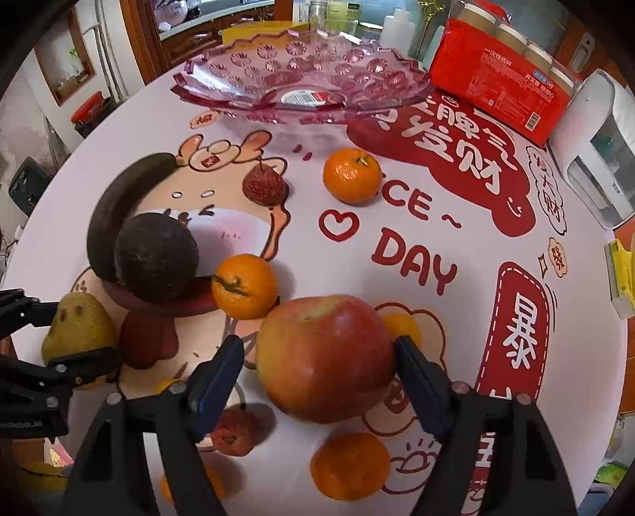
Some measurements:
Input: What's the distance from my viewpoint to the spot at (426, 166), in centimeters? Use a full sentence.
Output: The estimated depth of the spot at (426, 166) from the camera is 21.3 centimeters.
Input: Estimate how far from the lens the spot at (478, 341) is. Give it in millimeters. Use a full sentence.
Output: The range from the camera to the spot at (478, 341) is 155 millimeters.
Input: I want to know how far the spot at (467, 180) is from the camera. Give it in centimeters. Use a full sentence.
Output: The camera sees the spot at (467, 180) at a depth of 21.4 centimeters.
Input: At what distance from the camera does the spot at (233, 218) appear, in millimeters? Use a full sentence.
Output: The range from the camera to the spot at (233, 218) is 178 millimeters.
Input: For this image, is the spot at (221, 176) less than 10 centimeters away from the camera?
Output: no
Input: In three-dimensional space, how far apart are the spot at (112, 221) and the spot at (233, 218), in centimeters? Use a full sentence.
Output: As the crow flies, the spot at (112, 221) to the spot at (233, 218) is 11.6 centimeters.
